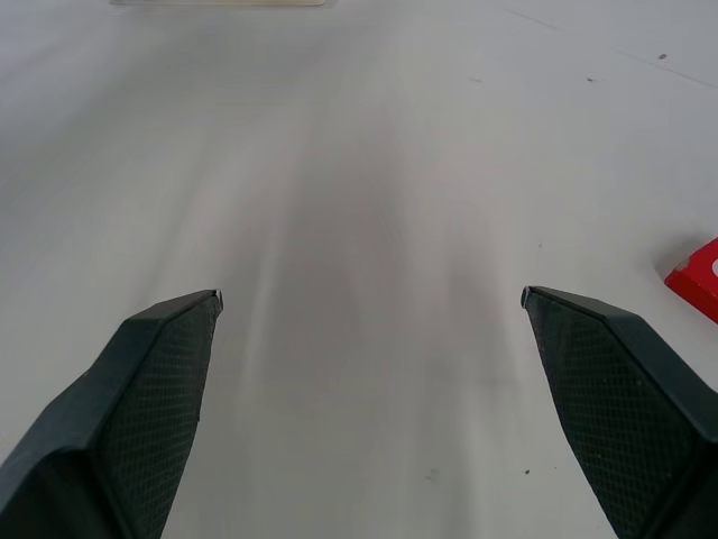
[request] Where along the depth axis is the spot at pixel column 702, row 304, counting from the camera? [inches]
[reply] 6.1 inches
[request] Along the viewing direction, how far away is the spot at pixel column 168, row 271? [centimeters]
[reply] 18.4 centimeters
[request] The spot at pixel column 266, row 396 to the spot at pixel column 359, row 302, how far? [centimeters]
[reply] 4.8 centimeters
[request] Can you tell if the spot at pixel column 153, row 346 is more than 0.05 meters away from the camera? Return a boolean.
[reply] true
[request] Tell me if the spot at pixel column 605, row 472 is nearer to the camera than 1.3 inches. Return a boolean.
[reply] false
